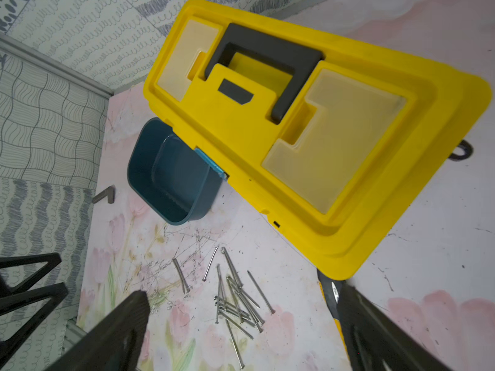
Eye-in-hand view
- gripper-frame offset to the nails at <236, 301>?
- Left: 1.1 centimeters, down: 26.2 centimeters, forward: 18.3 centimeters
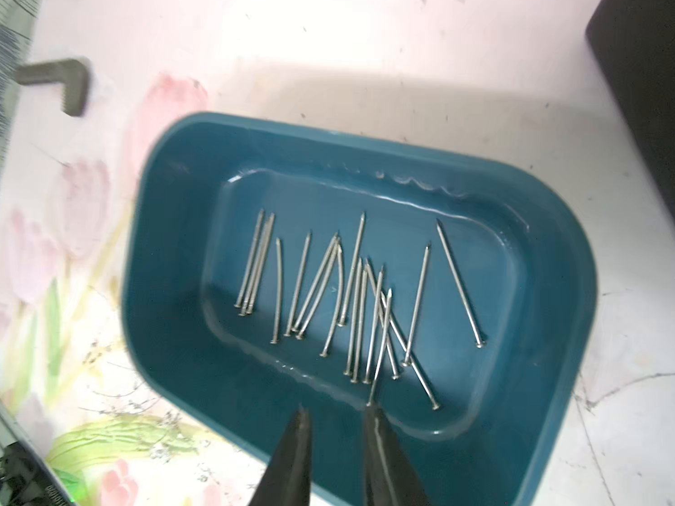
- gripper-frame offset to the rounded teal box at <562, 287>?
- Right: 9.3 centimeters, up: 2.0 centimeters, forward: 4.4 centimeters
